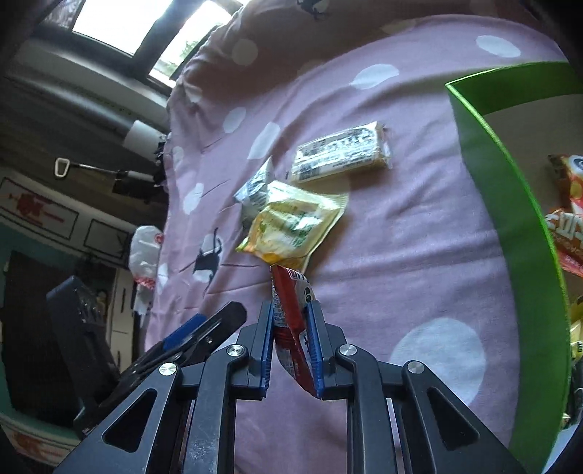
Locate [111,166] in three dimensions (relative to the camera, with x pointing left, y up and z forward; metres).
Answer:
(1.170, 0.547, 1.057)

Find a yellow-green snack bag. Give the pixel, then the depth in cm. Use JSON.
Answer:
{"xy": [292, 226], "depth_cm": 19.4}

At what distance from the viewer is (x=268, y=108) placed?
0.354 meters

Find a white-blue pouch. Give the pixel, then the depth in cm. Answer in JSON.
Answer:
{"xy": [255, 190], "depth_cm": 22.4}

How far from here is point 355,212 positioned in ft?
0.606

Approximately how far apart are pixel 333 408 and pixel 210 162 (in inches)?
18.57

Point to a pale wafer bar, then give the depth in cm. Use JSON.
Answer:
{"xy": [343, 151], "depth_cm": 19.2}

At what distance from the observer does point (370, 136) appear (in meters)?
0.177

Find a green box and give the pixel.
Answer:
(510, 204)

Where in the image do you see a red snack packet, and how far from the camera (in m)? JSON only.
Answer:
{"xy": [292, 292], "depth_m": 0.106}

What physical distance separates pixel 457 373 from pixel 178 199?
580 millimetres

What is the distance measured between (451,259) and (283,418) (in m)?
0.183

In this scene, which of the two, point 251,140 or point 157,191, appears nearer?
point 251,140

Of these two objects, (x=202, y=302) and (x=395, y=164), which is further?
(x=202, y=302)

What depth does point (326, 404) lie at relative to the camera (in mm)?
139

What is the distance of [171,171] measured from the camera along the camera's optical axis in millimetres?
538

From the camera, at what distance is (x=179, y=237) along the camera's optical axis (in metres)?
0.408

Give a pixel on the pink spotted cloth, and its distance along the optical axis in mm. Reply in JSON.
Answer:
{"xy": [419, 226], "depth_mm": 143}

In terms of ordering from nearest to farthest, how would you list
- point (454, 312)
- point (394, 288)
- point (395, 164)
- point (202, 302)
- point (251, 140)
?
1. point (454, 312)
2. point (394, 288)
3. point (395, 164)
4. point (202, 302)
5. point (251, 140)

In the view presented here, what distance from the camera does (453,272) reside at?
0.118 m

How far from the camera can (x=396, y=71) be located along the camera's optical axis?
19.0cm

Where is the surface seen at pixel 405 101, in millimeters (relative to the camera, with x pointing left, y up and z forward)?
(-121, 155, 174)

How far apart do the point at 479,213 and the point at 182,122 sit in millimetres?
651
